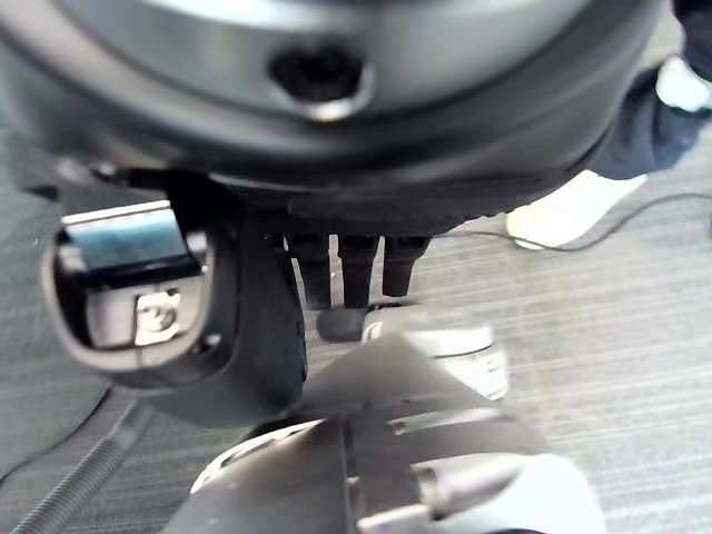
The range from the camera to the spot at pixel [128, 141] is 0.05 m.
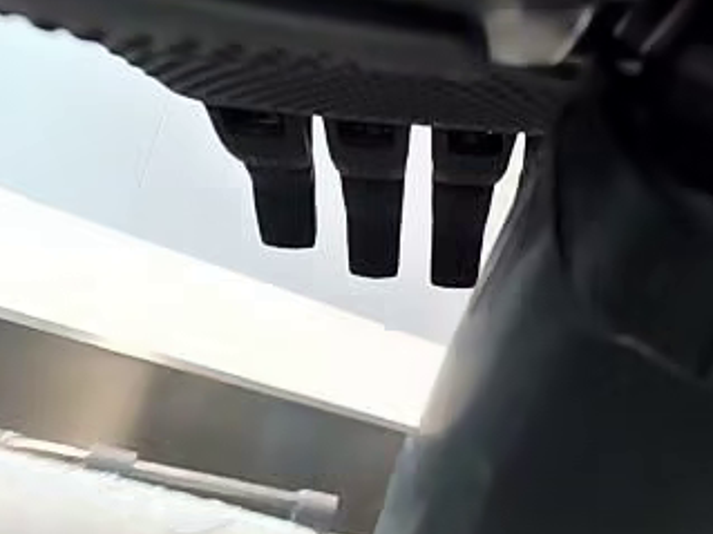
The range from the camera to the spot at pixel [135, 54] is 0.07 m.
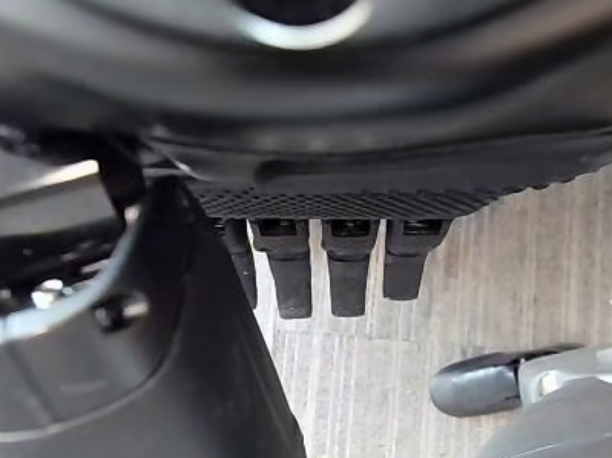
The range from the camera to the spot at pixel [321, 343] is 0.60 m.
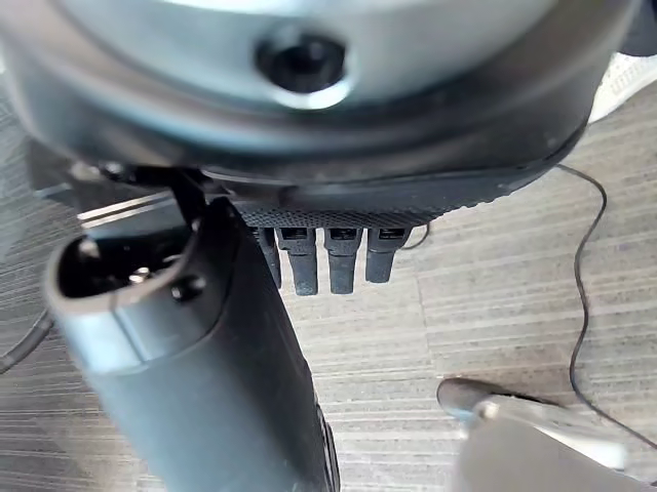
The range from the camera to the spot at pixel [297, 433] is 0.07 m.
